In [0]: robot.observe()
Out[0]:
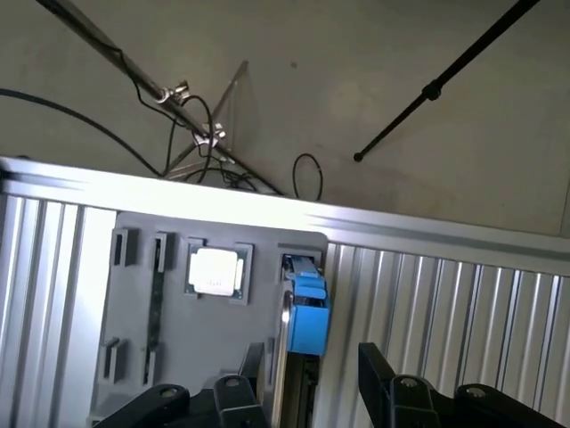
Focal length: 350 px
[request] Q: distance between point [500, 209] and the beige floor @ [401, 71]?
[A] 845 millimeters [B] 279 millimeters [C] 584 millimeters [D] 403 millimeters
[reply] C
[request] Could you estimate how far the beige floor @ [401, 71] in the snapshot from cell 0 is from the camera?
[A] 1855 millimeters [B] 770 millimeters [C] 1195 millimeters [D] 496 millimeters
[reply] C
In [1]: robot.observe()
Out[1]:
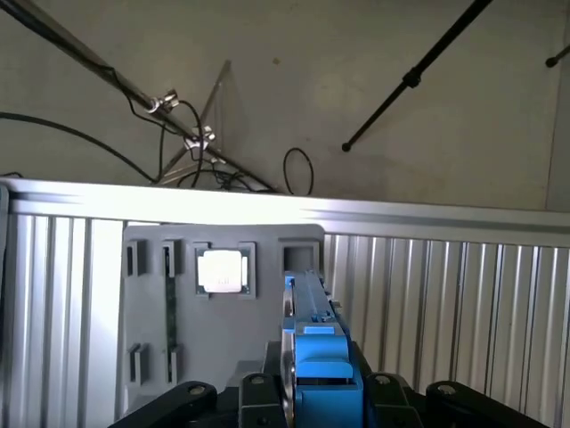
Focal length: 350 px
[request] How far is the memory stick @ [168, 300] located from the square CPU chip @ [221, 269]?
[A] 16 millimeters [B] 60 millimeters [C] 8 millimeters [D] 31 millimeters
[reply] B
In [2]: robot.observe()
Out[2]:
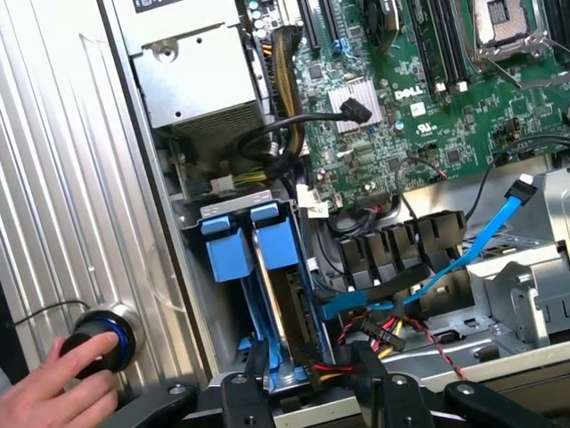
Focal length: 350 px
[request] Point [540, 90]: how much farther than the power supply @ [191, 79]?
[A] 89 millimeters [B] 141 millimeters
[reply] B
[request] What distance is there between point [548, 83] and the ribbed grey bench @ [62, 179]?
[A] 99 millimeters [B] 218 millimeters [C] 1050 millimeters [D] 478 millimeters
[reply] D
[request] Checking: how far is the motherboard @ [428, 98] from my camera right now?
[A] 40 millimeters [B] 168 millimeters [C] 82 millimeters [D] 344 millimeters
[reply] D
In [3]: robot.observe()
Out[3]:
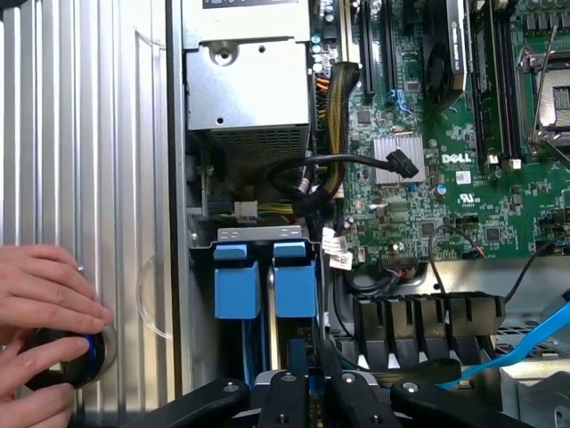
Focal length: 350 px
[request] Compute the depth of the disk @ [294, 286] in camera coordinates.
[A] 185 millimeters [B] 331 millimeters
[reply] A
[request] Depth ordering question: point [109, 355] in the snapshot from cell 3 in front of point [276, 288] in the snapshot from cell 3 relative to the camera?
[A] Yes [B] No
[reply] B
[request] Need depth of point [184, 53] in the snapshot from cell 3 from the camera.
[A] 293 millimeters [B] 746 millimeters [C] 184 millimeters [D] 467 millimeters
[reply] C
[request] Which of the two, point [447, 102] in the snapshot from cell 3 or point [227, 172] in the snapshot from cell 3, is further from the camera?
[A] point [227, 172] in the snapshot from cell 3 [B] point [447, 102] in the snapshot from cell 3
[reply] B
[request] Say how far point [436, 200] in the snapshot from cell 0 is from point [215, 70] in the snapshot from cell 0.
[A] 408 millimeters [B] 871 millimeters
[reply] B
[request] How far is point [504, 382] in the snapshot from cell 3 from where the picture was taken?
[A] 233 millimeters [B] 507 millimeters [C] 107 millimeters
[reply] A
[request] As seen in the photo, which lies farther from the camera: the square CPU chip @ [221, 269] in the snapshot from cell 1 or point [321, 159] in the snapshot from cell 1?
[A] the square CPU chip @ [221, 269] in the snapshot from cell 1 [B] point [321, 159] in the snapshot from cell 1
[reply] B
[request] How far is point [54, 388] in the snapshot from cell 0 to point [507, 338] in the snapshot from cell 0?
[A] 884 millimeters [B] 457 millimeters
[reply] B
